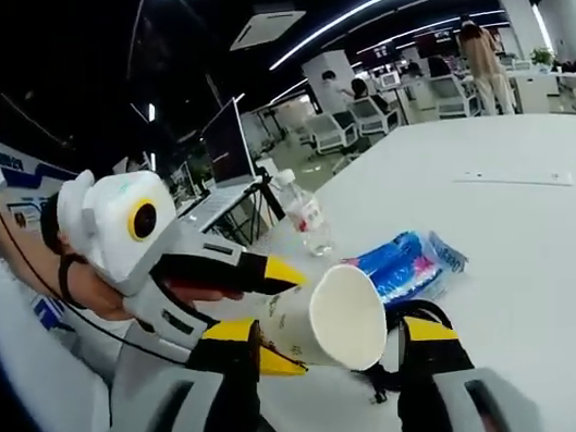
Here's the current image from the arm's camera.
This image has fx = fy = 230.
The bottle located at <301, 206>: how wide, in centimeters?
Edge to edge, the bottle located at <301, 206> spans 5.6 cm.
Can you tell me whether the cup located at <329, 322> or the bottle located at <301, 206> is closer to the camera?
Weighing the cup located at <329, 322> against the bottle located at <301, 206> for camera distance, the nearer is the cup.
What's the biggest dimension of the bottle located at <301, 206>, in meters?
The true length of the bottle located at <301, 206>, not its pixel size, is 0.174 m.
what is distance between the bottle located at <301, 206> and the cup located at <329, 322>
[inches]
The bottle located at <301, 206> and the cup located at <329, 322> are 11.9 in apart.
